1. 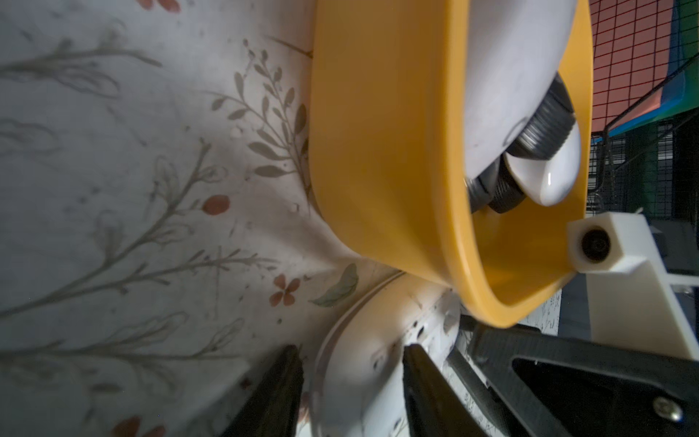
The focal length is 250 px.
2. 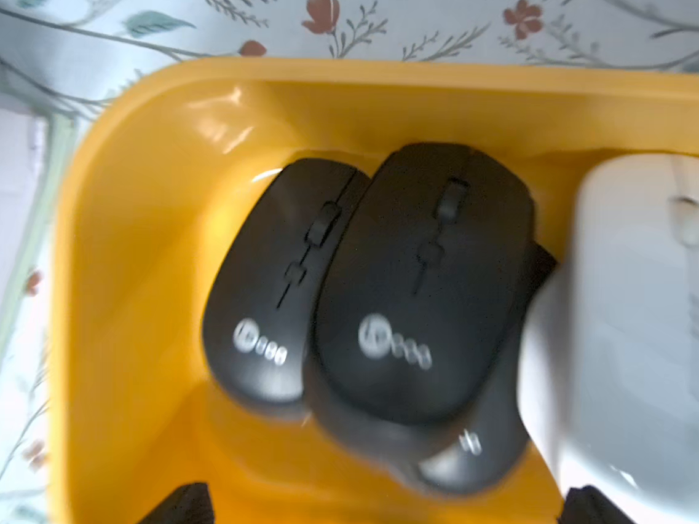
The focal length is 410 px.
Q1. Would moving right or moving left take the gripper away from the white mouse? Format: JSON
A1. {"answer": "left"}

